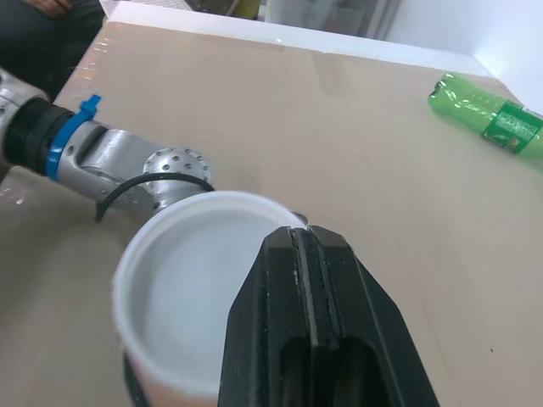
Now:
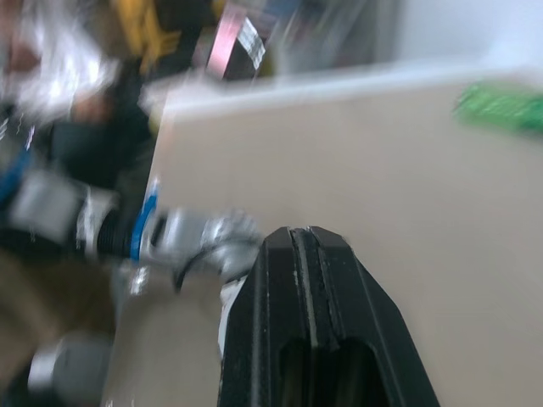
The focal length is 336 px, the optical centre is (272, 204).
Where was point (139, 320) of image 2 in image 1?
[43, 241]
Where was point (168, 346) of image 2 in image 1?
[72, 277]
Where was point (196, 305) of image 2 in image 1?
[116, 238]
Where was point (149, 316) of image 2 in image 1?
[57, 239]
